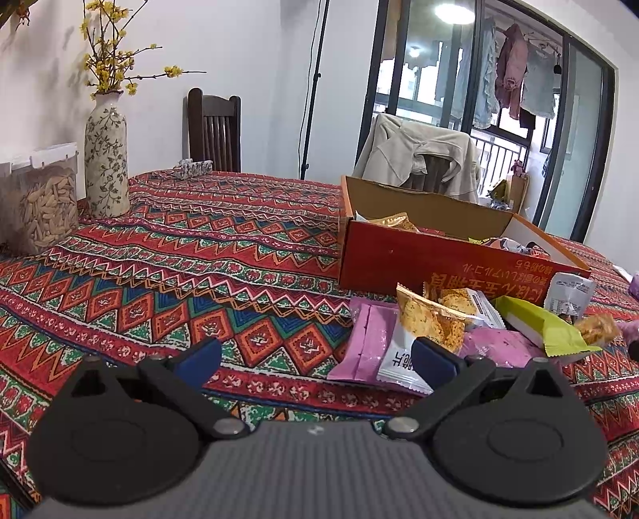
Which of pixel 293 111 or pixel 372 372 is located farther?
pixel 293 111

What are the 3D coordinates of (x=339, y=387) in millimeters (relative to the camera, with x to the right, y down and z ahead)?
(14, 78, 180)

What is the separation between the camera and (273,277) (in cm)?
28.9

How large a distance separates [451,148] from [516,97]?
236.1 centimetres

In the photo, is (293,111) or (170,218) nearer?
(170,218)

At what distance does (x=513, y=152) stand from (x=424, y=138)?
130.12 inches

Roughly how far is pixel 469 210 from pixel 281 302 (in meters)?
0.377

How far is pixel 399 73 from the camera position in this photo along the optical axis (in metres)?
1.659

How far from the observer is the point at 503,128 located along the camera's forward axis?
3.081m

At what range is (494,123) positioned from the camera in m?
3.101

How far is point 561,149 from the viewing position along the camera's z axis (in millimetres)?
1716

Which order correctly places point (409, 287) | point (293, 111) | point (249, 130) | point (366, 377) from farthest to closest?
point (293, 111) → point (249, 130) → point (409, 287) → point (366, 377)

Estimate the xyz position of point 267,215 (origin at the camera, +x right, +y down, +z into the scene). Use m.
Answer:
(-0.076, -0.077, 0.451)

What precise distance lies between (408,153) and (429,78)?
1176mm

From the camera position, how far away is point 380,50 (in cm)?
161.2

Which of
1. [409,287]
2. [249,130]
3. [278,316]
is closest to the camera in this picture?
[278,316]

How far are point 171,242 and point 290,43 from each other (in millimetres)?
1820

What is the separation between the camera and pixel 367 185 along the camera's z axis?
18.01 inches

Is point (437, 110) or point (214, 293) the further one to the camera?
point (437, 110)

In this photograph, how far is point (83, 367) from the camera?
68mm

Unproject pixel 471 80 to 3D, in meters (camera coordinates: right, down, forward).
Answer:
(1.114, -1.336, 1.637)

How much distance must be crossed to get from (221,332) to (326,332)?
0.261ft

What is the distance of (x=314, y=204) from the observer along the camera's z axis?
0.522 m
